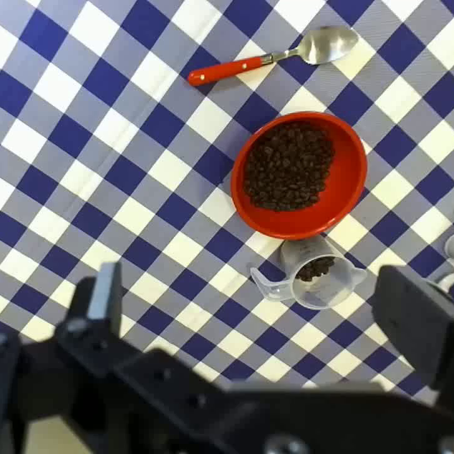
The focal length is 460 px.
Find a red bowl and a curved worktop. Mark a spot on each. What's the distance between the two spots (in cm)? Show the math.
Red bowl: pixel (346, 170), depth ≈ 59.6 cm
Curved worktop: pixel (133, 164), depth ≈ 60.4 cm
Offset in the image plane ≈ 27.4 cm
Depth offset = 60.4 - 59.6 = 0.8 cm
Distance = sqrt(offset in the image plane^2 + depth offset^2) = sqrt(27.4^2 + 0.8^2) = 27.4 cm
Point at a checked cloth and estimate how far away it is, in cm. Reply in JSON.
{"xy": [133, 218], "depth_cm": 63.6}
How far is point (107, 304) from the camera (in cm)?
12.7
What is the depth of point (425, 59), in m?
0.55
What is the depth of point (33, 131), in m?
0.58
